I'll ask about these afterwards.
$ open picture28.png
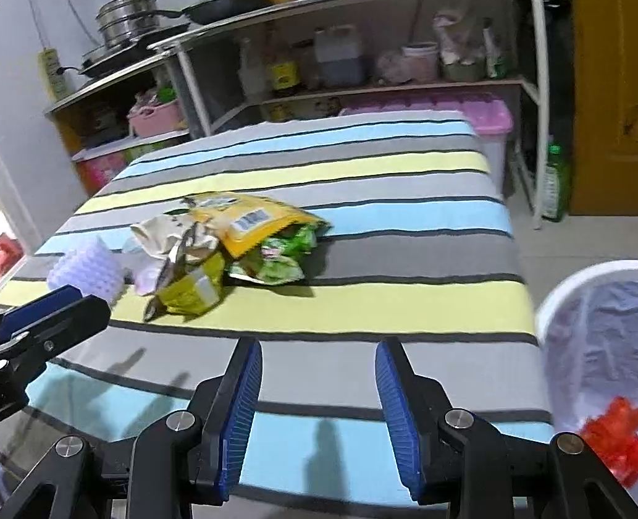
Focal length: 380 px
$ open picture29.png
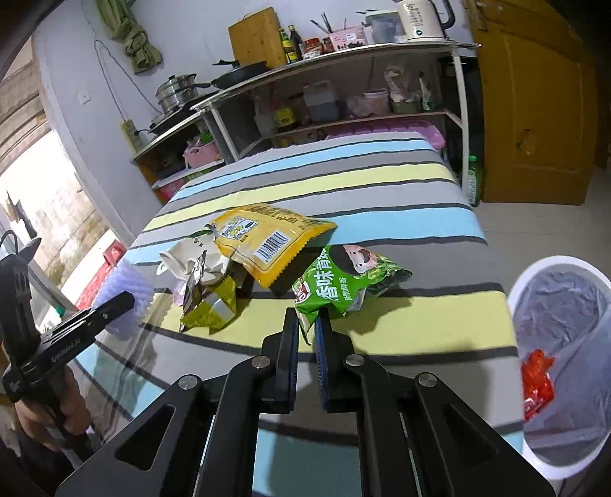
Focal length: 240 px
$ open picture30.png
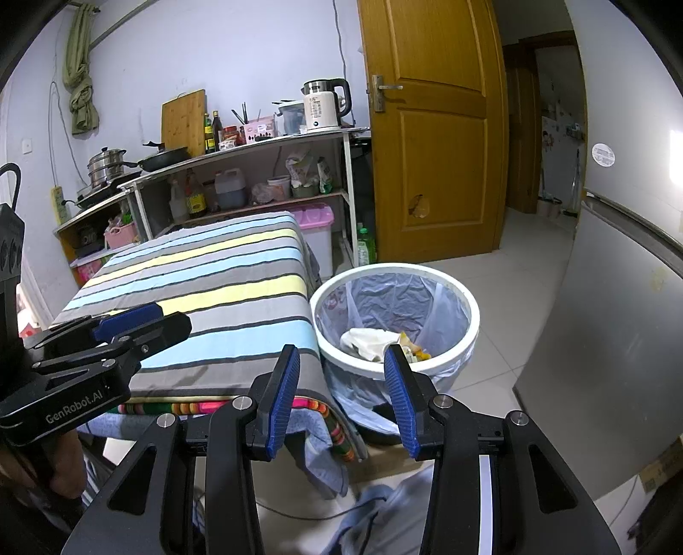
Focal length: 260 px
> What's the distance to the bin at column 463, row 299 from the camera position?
approx. 359 mm
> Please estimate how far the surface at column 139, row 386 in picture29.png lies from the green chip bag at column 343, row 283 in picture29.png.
approx. 215 mm
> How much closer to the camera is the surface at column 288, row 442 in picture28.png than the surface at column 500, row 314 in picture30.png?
815 mm
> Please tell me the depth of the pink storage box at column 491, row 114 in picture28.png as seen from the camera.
approx. 963 mm
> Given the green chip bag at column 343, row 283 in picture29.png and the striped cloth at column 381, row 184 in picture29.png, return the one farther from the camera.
the striped cloth
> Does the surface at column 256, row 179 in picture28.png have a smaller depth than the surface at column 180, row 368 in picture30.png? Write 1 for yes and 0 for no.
0
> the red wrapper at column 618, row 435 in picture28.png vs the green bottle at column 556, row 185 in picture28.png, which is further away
the green bottle
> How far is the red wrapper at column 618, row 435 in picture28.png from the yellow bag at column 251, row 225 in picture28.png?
approx. 408 mm
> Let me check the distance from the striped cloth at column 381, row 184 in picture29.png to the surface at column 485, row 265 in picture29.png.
approx. 159 mm
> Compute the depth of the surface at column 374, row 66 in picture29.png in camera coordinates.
approx. 861 mm
